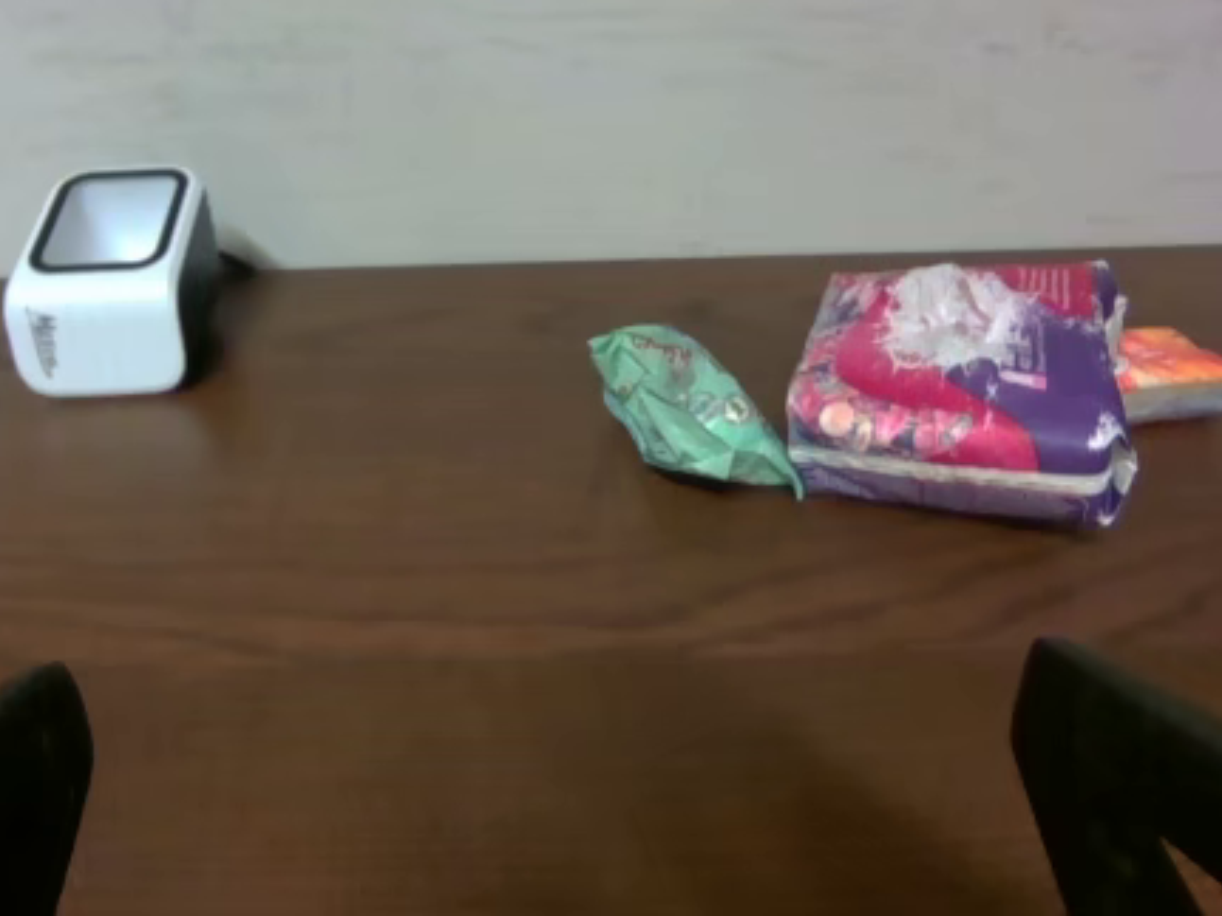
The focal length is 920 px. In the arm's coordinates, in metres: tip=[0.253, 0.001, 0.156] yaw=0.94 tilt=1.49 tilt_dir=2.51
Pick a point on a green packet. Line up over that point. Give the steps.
Green packet: pixel (676, 401)
Where the gripper would land: below the picture
Error right in the picture ≈ 0.056 m
Error up in the picture ≈ 0.281 m
Picture right, in the arm's axes = (cos(yaw), sin(yaw)) = (cos(0.94), sin(0.94)) = (0.590, 0.808)
Picture up, in the arm's axes = (-sin(yaw), cos(yaw)) = (-0.808, 0.590)
Move = error right * picture right + error up * picture up = 0.056 * (0.590, 0.808) + 0.281 * (-0.808, 0.590) = (-0.194, 0.211) m
New position = tip + move = (0.253, 0.001) + (-0.194, 0.211) = (0.059, 0.212) m
Length of the move = sqrt((-0.194)^2 + 0.211^2) = 0.287 m
Lined up already (within 0.02 m)? 0.287 >= 0.02, so no
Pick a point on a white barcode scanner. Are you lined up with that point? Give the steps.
White barcode scanner: pixel (117, 276)
Where the gripper would land: below the picture
Error right in the picture ≈ -0.209 m
Error up in the picture ≈ 0.360 m
Picture right, in the arm's axes = (cos(yaw), sin(yaw)) = (cos(0.94), sin(0.94)) = (0.590, 0.808)
Picture up, in the arm's axes = (-sin(yaw), cos(yaw)) = (-0.808, 0.590)
Move = error right * picture right + error up * picture up = -0.209 * (0.590, 0.808) + 0.360 * (-0.808, 0.590) = (-0.414, 0.044) m
New position = tip + move = (0.253, 0.001) + (-0.414, 0.044) = (-0.161, 0.045) m
Length of the move = sqrt((-0.414)^2 + 0.044^2) = 0.416 m
Lined up (within 0.02 m)? 0.416 >= 0.02, so no
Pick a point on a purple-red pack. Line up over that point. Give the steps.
Purple-red pack: pixel (954, 395)
Where the gripper would land: below the picture
Error right in the picture ≈ 0.160 m
Error up in the picture ≈ 0.249 m
Picture right, in the arm's axes = (cos(yaw), sin(yaw)) = (cos(0.94), sin(0.94)) = (0.590, 0.808)
Picture up, in the arm's axes = (-sin(yaw), cos(yaw)) = (-0.808, 0.590)
Move = error right * picture right + error up * picture up = 0.160 * (0.590, 0.808) + 0.249 * (-0.808, 0.590) = (-0.107, 0.276) m
New position = tip + move = (0.253, 0.001) + (-0.107, 0.276) = (0.146, 0.277) m
Length of the move = sqrt((-0.107)^2 + 0.276^2) = 0.296 m
Lined up already (within 0.02 m)? 0.296 >= 0.02, so no
